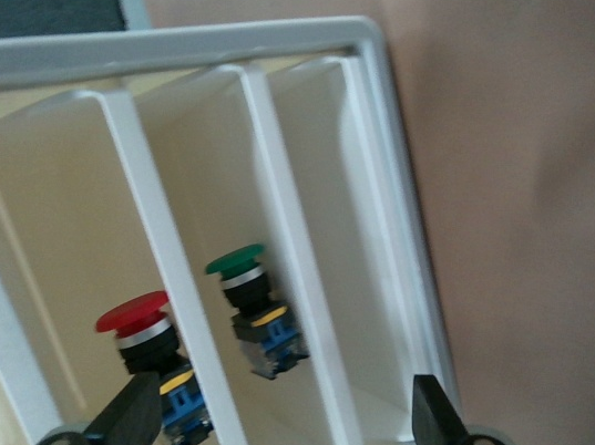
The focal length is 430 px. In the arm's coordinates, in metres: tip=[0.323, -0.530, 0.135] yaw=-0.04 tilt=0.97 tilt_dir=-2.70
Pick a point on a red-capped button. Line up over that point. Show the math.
Red-capped button: pixel (137, 324)
Spot straight below the gripper: (496, 271)
Gap right in the picture ≈ -0.092 m
Gap up in the picture ≈ -0.008 m
Picture right, in the arm's axes = (cos(yaw), sin(yaw)) = (cos(-0.04), sin(-0.04)) = (0.999, -0.040)
Picture up, in the arm's axes = (-sin(yaw), cos(yaw)) = (0.040, 0.999)
Move = gap right × picture right + gap up × picture up = -0.092 × (0.999, -0.040) + (-0.008) × (0.040, 0.999) = (-0.092, -0.004) m
Target = tip + move = (0.323, -0.530) + (-0.092, -0.004) = (0.231, -0.534) m
Distance to move = √((-0.092)² + (-0.004)²) = 0.092 m
Lined up before moving (within 0.02 m)? 0.092 ≥ 0.02, so no
